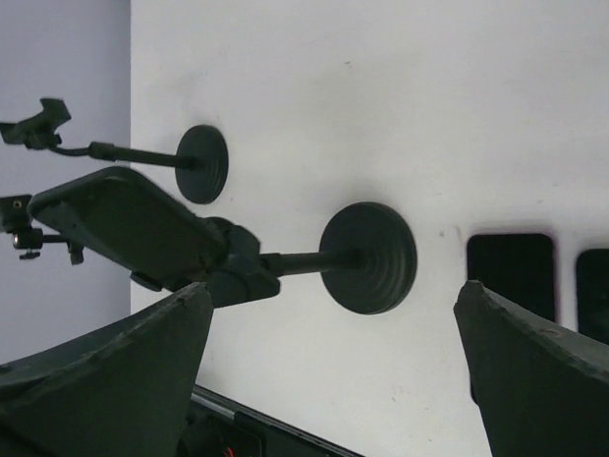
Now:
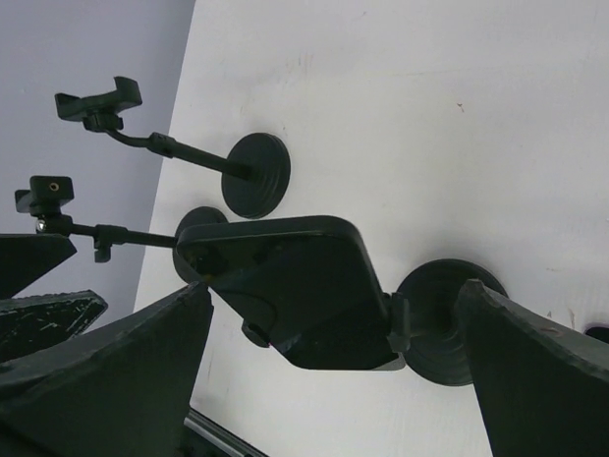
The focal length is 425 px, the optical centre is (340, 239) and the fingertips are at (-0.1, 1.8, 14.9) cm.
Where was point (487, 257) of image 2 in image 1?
[387, 194]
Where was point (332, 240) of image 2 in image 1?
[119, 183]
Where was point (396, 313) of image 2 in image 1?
[234, 241]
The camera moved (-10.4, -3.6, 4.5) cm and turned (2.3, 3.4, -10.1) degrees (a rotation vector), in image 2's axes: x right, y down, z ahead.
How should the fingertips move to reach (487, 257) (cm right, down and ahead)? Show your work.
In image 1: (387, 194)
Lens distortion: small
With the camera's turn undone = (387, 194) rotated by (-2.3, -3.4, 10.1) degrees = (367, 218)
Shift in x = 367 − 487 = -120 px
Pixels from centre = 367 − 340 = 27 px
Depth = (focal length × move right − pixels from centre × move ahead) ÷ shift = (425 × (-10.4) − 27 × 4.5) ÷ (-120) = (-4420 − 121.5) ÷ (-120) = -4541.5 ÷ (-120) = 37.8 cm
Right of the camera = (x − centre x) × depth ÷ focal length = (487 − 340) × 37.8 ÷ 425 = 13.1 cm
Down from the camera = (y − centre y) × depth ÷ focal length = (257 − 239) × 37.8 ÷ 425 = 1.6 cm
Offset = (right, down, depth) − fingertips = (13.1, 1.6, 37.8) − (-0.1, 1.8, 14.9) = (13.2, -0.2, 22.9) cm
Would the fingertips close on that exact spot? no
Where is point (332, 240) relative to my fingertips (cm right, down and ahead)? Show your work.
In image 1: (119, 183)
Lens distortion: small
With the camera's turn undone = (119, 183) rotated by (-2.3, -3.4, 10.1) degrees = (100, 158)
Shift in x = 100 − 332 = -232 px
Pixels from centre = 100 − 340 = -240 px
Depth = (focal length × move right − pixels from centre × move ahead) ÷ shift = (425 × (-10.4) − (-240) × 4.5) ÷ (-232) = (-4420 − (-1080)) ÷ (-232) = -3340 ÷ (-232) = 14.4 cm
Right of the camera = (x − centre x) × depth ÷ focal length = (332 − 340) × 14.4 ÷ 425 = -0.3 cm
Down from the camera = (y − centre y) × depth ÷ focal length = (240 − 239) × 14.4 ÷ 425 = 0.0 cm
Offset = (right, down, depth) − fingertips = (-0.3, 0.0, 14.4) − (-0.1, 1.8, 14.9) = (-0.2, -1.8, -0.5) cm
Would the fingertips close on that exact spot? maybe
